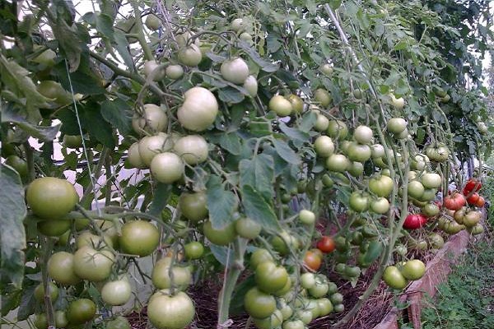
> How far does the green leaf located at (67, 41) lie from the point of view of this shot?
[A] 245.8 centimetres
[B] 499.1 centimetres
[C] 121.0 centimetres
[C] 121.0 centimetres
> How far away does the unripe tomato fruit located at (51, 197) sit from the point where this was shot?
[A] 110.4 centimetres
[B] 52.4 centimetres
[A] 110.4 centimetres
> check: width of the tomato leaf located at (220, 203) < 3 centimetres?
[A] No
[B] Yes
[A] No
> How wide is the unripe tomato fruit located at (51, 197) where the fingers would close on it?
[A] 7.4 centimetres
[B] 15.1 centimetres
[A] 7.4 centimetres
